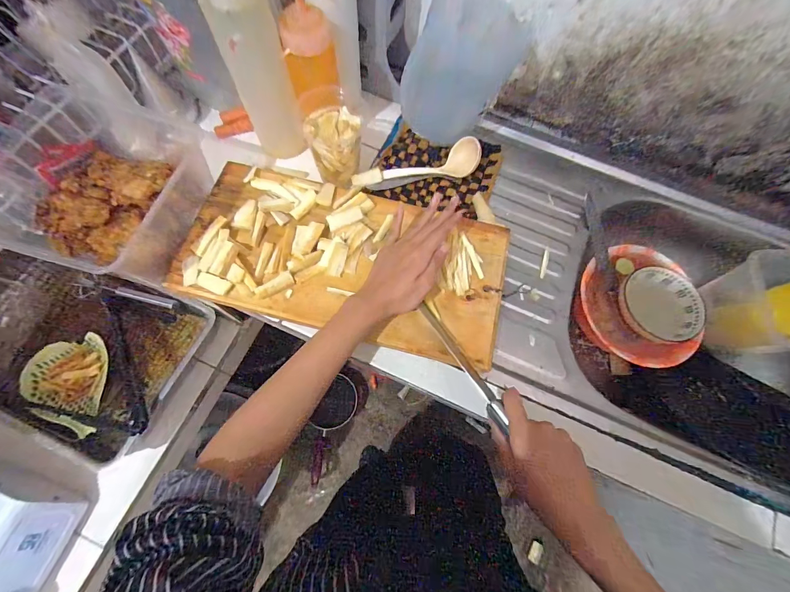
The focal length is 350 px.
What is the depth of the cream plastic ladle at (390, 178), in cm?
47.9
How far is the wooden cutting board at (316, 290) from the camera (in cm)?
42.9
